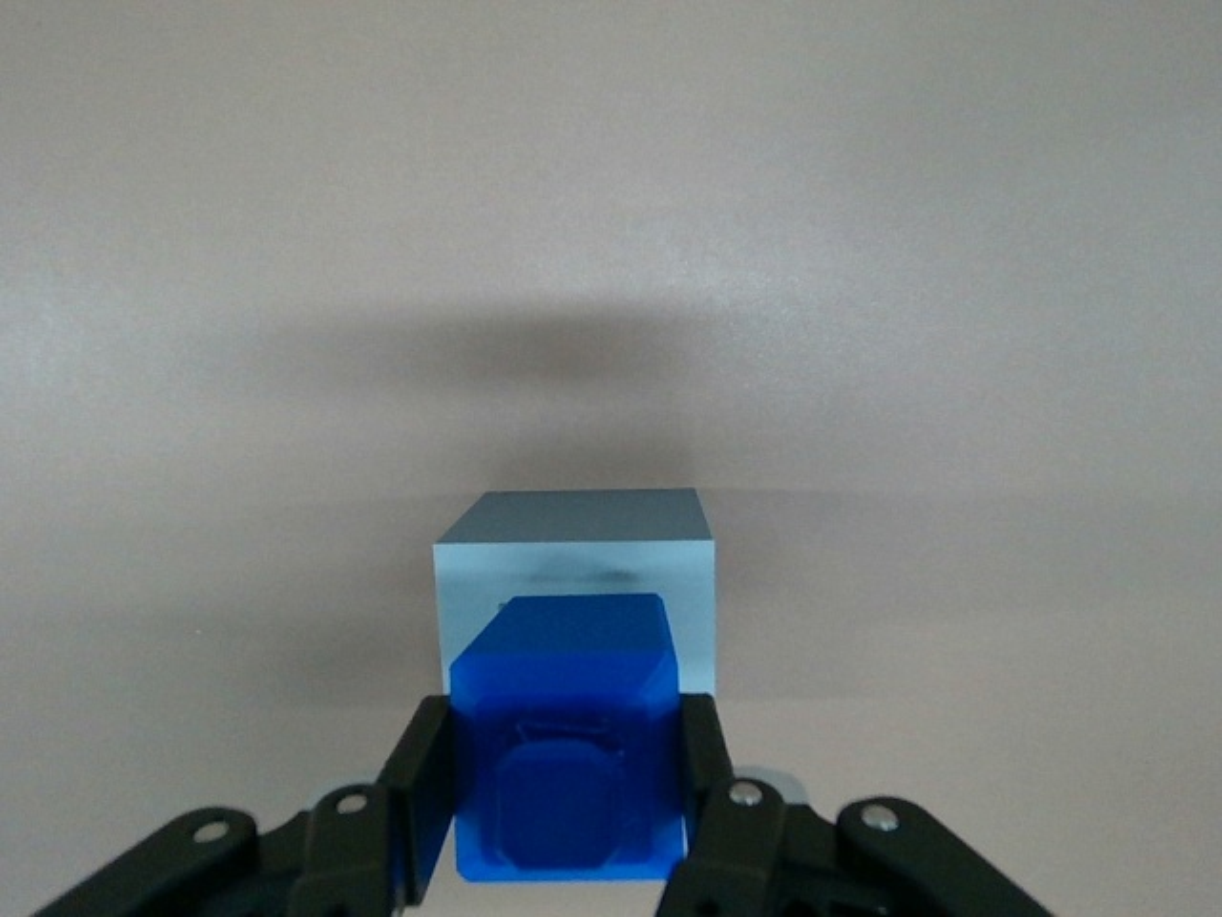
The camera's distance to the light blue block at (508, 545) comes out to 0.24 m.
